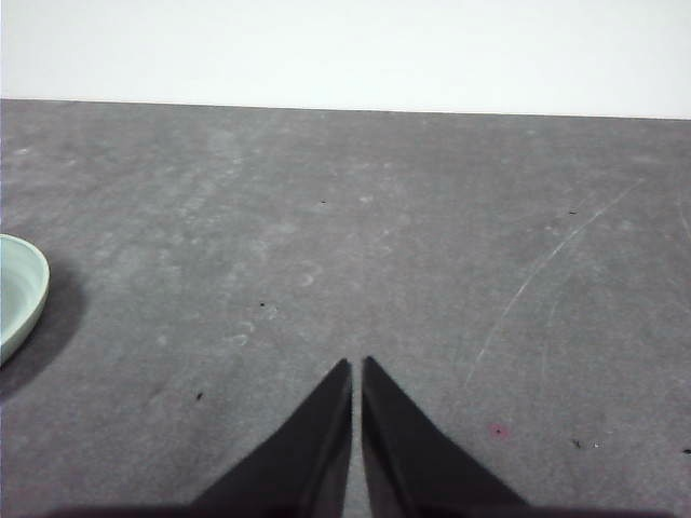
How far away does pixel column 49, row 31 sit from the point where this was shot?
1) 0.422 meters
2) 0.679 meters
2)
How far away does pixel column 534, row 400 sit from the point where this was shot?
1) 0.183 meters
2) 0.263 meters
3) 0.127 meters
2)
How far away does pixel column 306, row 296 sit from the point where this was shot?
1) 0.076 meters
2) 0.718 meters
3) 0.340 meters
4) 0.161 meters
3)
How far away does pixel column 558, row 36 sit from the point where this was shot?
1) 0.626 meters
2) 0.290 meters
1)
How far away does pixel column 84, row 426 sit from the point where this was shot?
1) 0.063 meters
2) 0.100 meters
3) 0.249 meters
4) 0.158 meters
3)
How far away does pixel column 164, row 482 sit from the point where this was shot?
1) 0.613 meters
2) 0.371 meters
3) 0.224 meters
3)
